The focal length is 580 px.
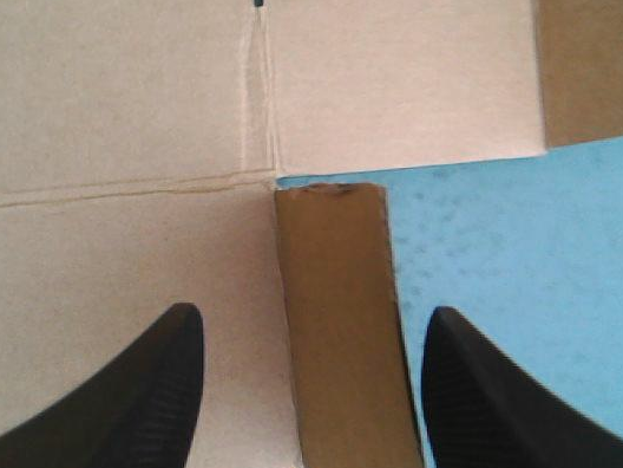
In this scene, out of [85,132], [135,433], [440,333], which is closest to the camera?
[135,433]

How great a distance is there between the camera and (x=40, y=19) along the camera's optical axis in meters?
0.18

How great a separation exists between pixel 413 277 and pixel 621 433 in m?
0.10

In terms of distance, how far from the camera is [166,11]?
0.619ft

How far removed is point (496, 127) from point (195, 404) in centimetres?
16.0

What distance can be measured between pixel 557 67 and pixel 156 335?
0.19m

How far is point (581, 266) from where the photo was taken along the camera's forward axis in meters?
0.23

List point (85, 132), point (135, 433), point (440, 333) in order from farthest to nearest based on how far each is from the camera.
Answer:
1. point (85, 132)
2. point (440, 333)
3. point (135, 433)

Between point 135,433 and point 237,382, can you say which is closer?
point 135,433

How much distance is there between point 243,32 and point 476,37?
9.1 cm

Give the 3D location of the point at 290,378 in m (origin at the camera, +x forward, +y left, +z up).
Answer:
(0.204, 0.007, -0.049)

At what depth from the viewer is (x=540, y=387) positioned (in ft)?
0.30

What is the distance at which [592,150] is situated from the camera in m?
0.23

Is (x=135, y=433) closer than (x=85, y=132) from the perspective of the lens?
Yes

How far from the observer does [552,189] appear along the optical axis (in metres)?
0.23

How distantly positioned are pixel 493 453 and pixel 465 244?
0.464 ft

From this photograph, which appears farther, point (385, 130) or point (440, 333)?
point (385, 130)

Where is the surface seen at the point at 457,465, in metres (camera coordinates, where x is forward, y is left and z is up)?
(0.103, -0.025, -0.039)

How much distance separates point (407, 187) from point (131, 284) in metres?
0.10

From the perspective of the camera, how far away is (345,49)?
8.18 inches

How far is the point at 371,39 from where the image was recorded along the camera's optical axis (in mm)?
210

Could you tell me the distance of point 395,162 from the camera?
0.21m

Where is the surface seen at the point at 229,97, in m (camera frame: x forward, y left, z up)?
(0.194, 0.028, 0.046)
